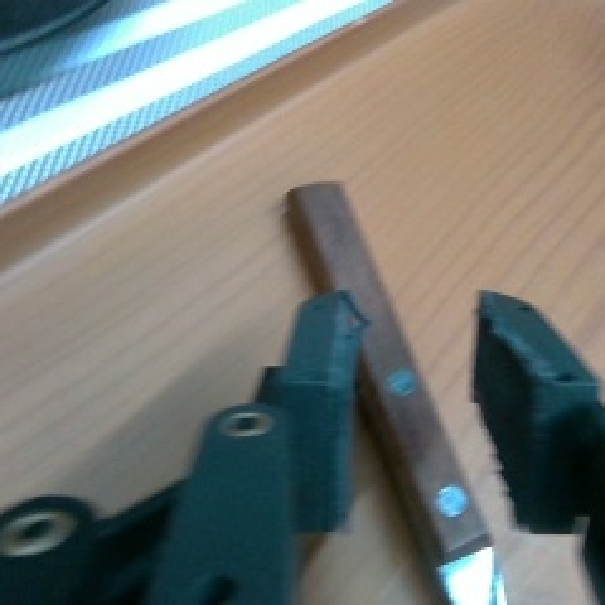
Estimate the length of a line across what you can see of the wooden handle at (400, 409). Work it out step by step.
True size ≈ 9.9 cm
Endpoints: (308, 186), (460, 554)
Size in the image = √((460 − 308)² + (554 − 186)²) = 398 px
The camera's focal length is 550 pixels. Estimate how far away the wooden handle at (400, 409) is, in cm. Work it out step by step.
Depth = focal length × true size ÷ size in the image = 550 × 9.9 ÷ 398 = 13.7 cm
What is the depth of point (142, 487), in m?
0.108
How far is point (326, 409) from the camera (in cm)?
7.4
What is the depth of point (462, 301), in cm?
15.9
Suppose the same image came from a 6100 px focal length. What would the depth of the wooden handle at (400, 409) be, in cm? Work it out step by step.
Depth = focal length × true size ÷ size in the image = 6100 × 9.9 ÷ 398 = 151.7 cm
